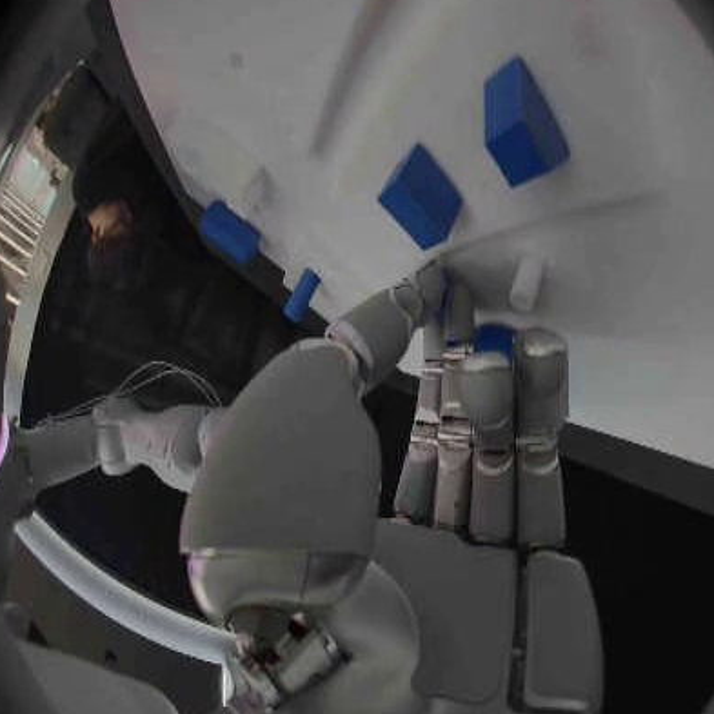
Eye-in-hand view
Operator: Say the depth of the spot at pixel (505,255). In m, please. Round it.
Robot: It's 0.08 m away.
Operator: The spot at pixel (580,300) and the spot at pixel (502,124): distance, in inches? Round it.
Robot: Approximately 3 in.
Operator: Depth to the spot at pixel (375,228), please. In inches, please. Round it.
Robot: The depth is 5 in.
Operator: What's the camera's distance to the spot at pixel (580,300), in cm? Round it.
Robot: Around 7 cm.
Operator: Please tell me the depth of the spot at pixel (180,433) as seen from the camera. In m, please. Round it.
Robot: It's roughly 0.31 m from the lens.
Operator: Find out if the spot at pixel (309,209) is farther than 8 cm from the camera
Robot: Yes.
